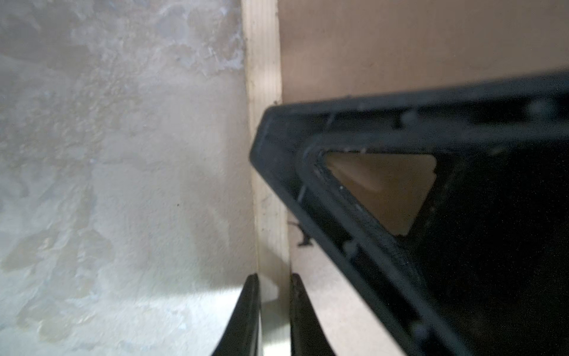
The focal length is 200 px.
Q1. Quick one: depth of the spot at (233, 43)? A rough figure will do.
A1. Depth: 9 centimeters.

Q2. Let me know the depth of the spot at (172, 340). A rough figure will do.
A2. It's about 11 centimeters away.

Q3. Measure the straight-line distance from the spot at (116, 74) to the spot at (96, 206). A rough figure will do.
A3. About 6 centimeters.

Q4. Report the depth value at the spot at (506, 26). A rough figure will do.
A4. 11 centimeters, roughly.

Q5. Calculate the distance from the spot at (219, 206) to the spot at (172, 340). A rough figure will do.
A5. I get 7 centimeters.

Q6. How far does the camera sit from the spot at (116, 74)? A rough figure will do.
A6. 9 centimeters.

